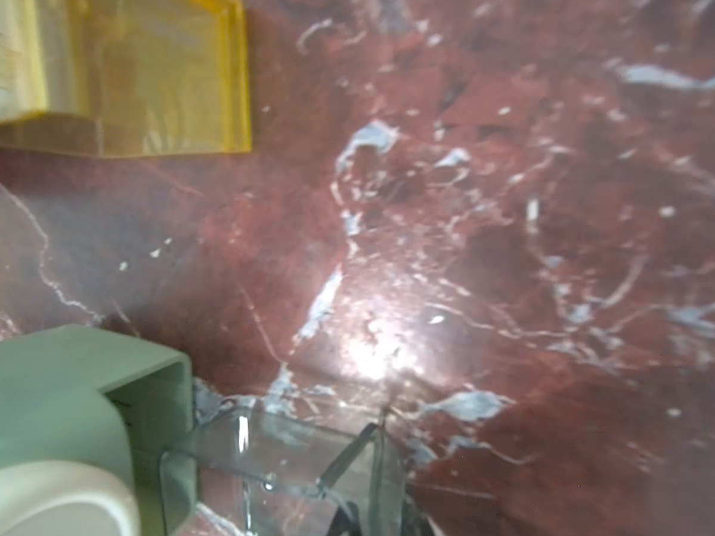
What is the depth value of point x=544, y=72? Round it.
3 in
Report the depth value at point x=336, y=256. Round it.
4 in
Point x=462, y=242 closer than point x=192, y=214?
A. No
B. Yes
B.
